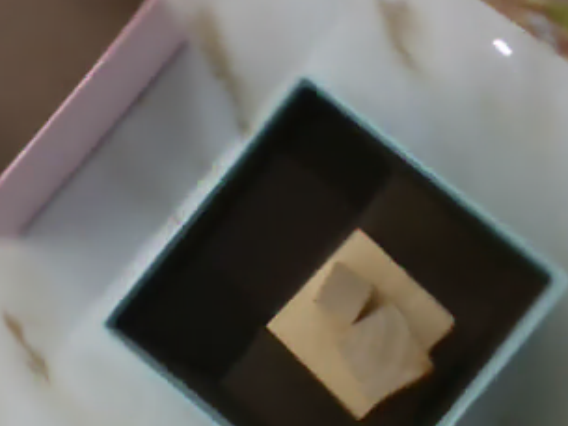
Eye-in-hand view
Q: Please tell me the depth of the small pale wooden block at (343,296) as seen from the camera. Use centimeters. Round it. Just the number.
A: 35
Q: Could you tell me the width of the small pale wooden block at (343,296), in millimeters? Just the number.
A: 19
